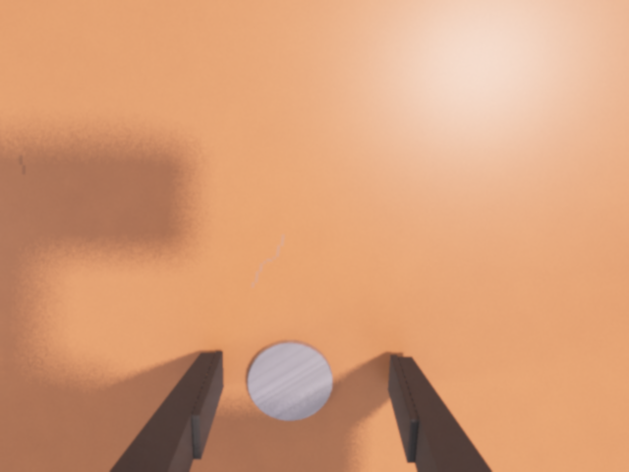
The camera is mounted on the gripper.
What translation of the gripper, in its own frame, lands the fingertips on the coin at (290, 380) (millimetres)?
left 4, down 2 and back 1
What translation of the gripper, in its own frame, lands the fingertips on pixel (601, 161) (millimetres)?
right 64, up 47 and forward 5
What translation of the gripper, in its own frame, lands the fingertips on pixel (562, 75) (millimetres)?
right 54, up 65 and forward 6
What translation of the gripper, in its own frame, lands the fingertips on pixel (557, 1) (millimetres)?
right 51, up 80 and forward 7
